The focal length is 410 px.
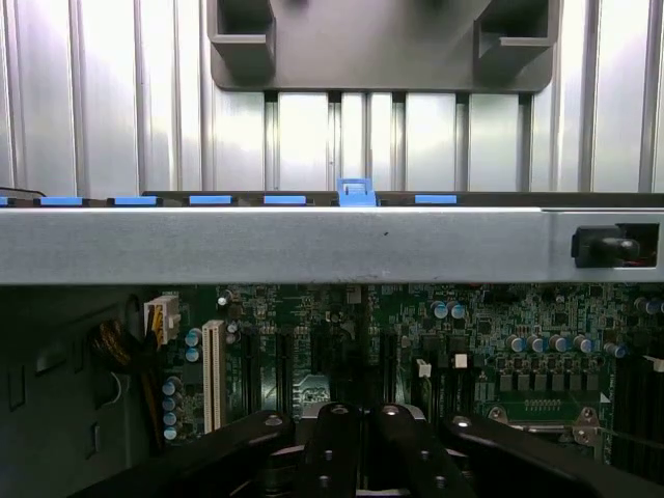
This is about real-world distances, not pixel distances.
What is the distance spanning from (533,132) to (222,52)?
194 mm

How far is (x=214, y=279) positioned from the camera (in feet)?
0.295

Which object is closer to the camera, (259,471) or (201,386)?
(259,471)

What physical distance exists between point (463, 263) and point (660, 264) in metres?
0.046

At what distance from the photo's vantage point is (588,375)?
0.242 metres

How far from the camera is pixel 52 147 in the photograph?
0.251 m

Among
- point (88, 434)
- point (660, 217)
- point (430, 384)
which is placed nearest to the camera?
point (660, 217)

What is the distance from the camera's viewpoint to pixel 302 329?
0.244 metres

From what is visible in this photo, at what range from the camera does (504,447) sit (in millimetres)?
91

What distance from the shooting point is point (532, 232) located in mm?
90

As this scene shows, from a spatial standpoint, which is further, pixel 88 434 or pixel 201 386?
pixel 201 386

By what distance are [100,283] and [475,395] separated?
224 millimetres

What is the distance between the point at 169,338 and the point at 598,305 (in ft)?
0.829

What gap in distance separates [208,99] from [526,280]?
227mm

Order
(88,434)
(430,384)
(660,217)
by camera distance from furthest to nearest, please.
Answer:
1. (430,384)
2. (88,434)
3. (660,217)

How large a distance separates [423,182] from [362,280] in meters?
0.182

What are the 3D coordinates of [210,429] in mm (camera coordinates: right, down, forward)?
(-70, 101, 234)

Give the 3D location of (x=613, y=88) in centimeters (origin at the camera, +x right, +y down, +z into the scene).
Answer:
(17.8, -10.4, 25.5)

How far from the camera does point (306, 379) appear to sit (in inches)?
9.64

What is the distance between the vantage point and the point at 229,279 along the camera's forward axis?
90 millimetres

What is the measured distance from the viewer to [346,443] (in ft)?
0.304

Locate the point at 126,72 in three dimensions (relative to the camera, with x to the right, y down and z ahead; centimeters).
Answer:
(-12.7, -11.3, 25.0)
